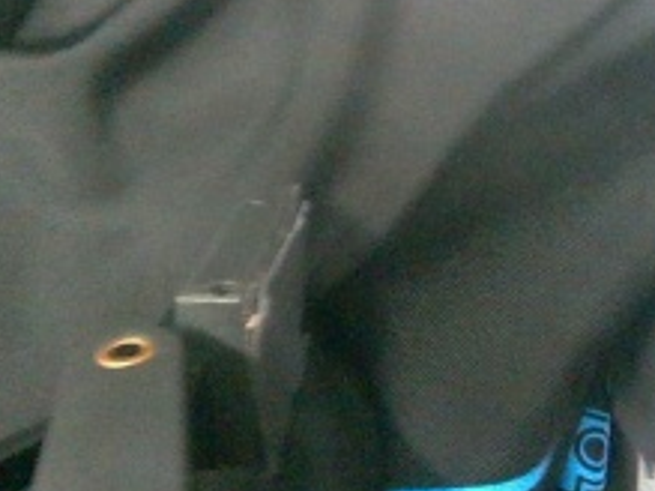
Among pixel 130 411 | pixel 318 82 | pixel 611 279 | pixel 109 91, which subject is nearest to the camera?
pixel 130 411

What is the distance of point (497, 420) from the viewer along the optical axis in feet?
0.288

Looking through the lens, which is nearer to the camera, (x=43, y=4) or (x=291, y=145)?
(x=291, y=145)

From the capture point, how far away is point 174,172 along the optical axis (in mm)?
124

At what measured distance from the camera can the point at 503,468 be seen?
0.087 m

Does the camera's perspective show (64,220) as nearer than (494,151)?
No

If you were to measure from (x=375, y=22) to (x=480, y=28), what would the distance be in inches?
0.79

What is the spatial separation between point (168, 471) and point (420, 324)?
0.049 meters

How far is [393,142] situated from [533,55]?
0.025 m

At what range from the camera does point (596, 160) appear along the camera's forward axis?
90 millimetres

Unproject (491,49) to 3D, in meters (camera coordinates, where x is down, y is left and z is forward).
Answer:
(-0.029, -0.025, 0.094)

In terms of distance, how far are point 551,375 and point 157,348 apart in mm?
51

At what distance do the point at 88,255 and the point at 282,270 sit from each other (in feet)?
0.179

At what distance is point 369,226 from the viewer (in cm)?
9.8

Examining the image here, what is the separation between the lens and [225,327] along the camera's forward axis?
0.071 m

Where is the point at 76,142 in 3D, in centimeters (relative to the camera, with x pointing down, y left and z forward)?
(-2.1, 4.9, 13.2)

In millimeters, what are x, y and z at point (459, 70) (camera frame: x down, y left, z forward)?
(-27, -20, 97)

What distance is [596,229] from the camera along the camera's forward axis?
0.286ft

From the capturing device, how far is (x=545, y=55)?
0.297ft

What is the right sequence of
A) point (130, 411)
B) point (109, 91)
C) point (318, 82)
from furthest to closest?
point (109, 91)
point (318, 82)
point (130, 411)

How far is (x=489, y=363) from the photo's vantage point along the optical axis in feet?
0.296

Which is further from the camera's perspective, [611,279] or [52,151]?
[52,151]

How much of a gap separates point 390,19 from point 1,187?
0.084 m
